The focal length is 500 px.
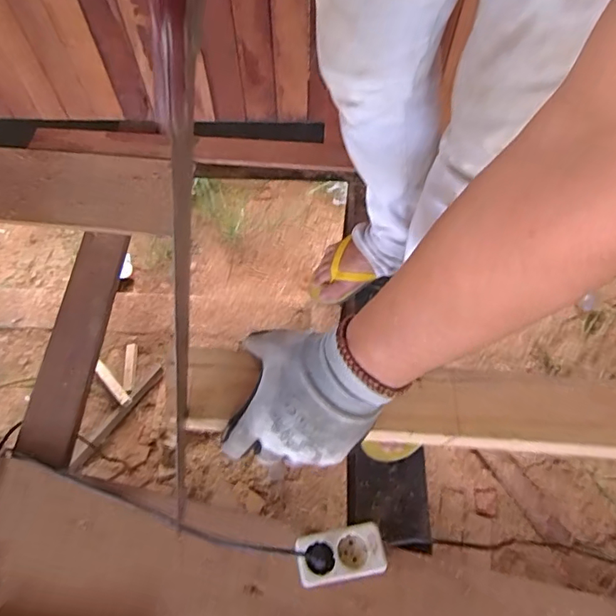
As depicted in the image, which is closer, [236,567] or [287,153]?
[236,567]

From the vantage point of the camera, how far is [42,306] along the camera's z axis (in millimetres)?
1789

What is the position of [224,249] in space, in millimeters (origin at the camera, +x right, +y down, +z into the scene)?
(-328, -232, 1895)

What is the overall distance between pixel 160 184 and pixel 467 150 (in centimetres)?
65.6

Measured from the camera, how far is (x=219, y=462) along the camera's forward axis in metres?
1.57

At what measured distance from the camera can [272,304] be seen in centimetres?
182.6

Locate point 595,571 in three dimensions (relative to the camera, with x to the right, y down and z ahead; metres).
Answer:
(0.756, 0.688, 1.450)

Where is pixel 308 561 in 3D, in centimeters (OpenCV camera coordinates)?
(-0.2, 31.3, 65.4)

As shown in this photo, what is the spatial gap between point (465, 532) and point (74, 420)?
115.8 centimetres

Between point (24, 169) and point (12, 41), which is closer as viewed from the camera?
point (12, 41)

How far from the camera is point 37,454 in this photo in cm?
74.8

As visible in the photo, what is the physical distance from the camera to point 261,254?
1.93m

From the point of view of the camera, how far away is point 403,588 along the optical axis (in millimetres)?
688

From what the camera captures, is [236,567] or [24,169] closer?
[236,567]

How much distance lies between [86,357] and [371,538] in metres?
0.52

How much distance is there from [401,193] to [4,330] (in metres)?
1.68

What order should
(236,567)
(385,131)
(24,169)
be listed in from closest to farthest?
1. (385,131)
2. (236,567)
3. (24,169)

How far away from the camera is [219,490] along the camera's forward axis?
1538mm

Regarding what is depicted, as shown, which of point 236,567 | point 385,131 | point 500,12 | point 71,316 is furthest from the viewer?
point 71,316

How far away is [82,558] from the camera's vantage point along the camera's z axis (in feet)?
2.23

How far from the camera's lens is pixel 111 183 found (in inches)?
38.03

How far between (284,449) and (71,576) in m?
0.48

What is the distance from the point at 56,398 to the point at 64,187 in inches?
17.66
